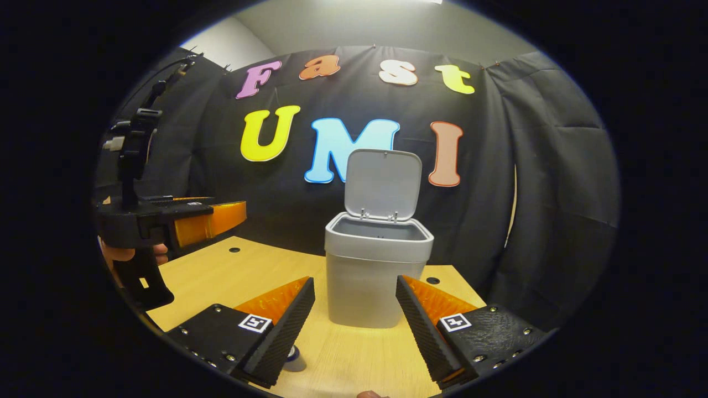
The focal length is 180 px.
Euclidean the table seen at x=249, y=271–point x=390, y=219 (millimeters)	502
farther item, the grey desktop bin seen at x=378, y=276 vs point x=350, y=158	point x=350, y=158
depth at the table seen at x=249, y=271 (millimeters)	475
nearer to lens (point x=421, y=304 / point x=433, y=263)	point x=421, y=304
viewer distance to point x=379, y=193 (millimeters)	467
